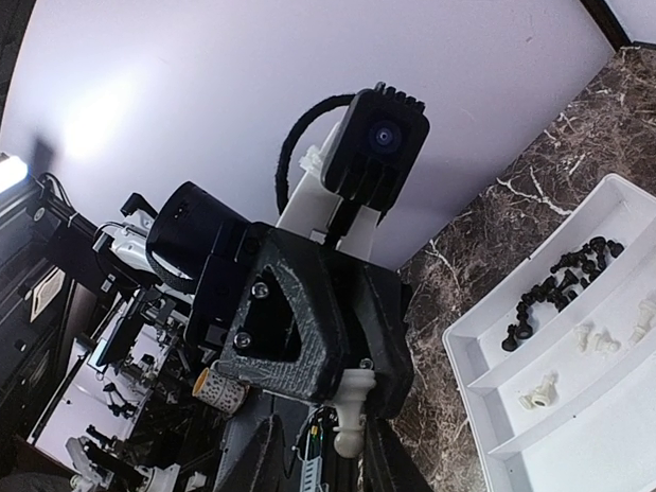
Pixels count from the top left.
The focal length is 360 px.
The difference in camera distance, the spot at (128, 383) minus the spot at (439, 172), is 245.2 centimeters.
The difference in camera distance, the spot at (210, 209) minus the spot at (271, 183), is -43.0 centimeters.
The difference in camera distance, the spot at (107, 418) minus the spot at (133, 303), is 180.8 centimeters.
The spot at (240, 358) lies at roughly 13.2 centimeters from the camera.
